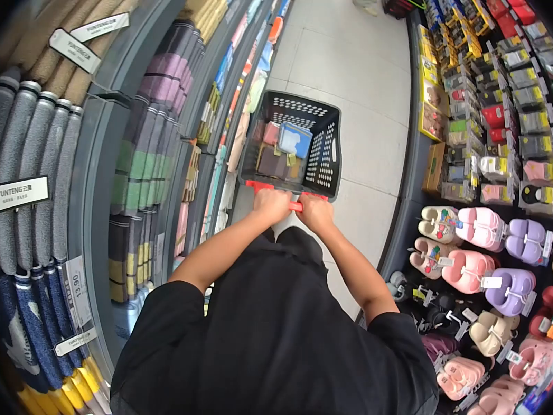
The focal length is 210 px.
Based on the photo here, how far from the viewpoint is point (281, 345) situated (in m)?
0.213

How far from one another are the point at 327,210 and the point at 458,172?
1.408 m

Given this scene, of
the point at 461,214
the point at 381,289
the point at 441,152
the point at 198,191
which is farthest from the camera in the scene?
the point at 441,152

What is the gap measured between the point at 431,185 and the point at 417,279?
755 millimetres

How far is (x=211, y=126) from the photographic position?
0.678 meters

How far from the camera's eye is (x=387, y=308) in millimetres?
374

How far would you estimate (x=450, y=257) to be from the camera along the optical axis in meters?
0.922

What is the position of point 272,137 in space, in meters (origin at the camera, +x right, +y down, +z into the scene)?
(-0.025, -0.446, 1.304)

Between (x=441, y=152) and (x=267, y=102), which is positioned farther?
(x=441, y=152)

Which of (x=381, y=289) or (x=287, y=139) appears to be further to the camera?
(x=287, y=139)

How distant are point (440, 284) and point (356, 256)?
126.9 cm

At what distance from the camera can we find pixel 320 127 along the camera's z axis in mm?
1194

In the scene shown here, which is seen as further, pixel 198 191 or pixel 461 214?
pixel 461 214

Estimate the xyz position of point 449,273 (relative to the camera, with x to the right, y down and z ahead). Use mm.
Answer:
(1028, 387, 907)

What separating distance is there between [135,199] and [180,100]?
9.78 inches

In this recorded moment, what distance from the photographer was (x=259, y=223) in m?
0.507

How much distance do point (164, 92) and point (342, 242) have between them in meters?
0.502

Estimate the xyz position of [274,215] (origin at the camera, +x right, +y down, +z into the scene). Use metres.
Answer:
(-0.004, 0.020, 0.528)

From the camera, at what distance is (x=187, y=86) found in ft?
1.318

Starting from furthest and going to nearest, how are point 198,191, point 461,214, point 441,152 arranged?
point 441,152
point 461,214
point 198,191

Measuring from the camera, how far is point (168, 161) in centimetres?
39.5

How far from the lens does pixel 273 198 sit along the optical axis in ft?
1.762

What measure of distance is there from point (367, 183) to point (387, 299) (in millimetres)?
1348
